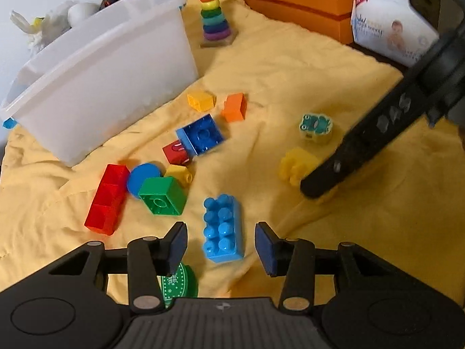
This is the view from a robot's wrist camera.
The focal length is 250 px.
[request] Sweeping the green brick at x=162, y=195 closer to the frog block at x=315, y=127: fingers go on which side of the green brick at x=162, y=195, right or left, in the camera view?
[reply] Left
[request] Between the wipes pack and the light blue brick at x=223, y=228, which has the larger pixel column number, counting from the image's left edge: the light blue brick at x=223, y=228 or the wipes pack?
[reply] The wipes pack
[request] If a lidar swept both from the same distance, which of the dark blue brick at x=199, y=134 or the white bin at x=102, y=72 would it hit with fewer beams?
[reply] The dark blue brick
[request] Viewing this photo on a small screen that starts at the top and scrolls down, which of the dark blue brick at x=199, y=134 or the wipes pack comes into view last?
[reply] The dark blue brick
